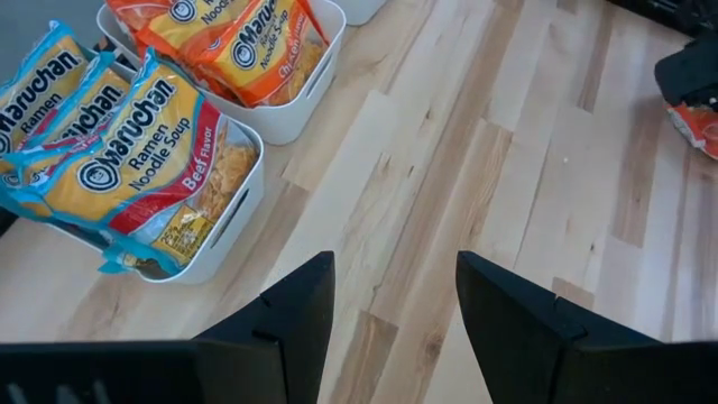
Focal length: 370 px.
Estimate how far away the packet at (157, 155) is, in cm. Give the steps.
Actual size ≈ 12.1 cm
Edge pixels: (93, 229), (205, 102)
Apparent size = √((205 − 93)² + (229 − 102)²) = 169 px
Distance = focal length × actual size ÷ apparent size = 370 × 12.1 ÷ 169 = 26.5 cm
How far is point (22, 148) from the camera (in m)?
0.26
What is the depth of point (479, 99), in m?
0.45
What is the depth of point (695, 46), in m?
0.39
